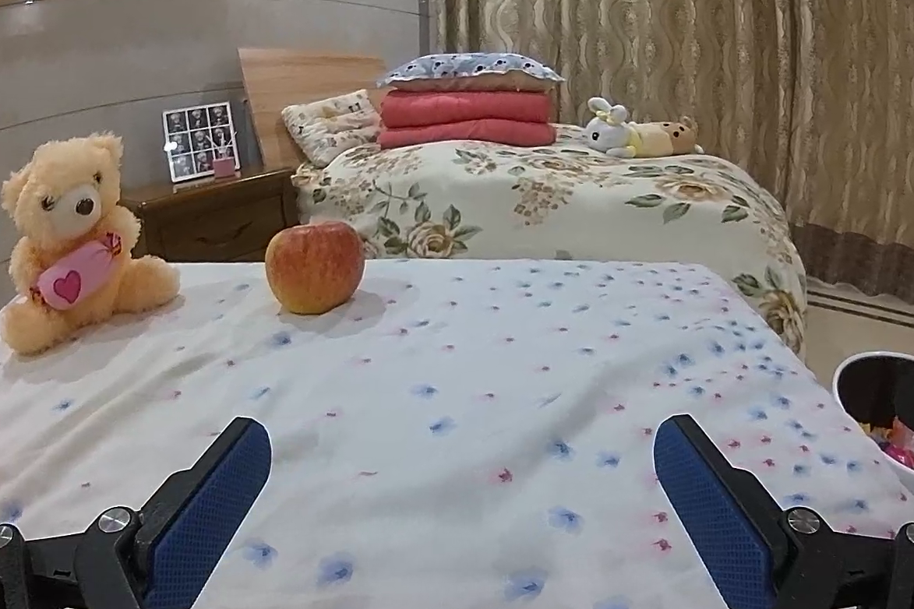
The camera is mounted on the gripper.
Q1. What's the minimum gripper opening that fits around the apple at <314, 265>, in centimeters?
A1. 9 cm.

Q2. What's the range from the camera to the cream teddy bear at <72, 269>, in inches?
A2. 13 in.

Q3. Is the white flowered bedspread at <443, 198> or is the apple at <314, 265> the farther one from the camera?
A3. The white flowered bedspread.

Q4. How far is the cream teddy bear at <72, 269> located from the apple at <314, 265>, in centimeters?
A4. 24 cm.

